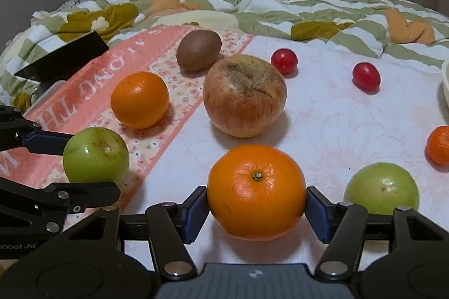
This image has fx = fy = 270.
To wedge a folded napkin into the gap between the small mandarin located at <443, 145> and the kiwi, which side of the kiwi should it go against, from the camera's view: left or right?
right
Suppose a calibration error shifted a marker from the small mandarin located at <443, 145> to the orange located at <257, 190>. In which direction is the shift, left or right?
left
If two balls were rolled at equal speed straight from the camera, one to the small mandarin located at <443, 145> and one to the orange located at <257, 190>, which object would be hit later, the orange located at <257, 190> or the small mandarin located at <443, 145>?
the small mandarin
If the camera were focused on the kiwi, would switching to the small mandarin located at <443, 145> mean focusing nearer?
yes
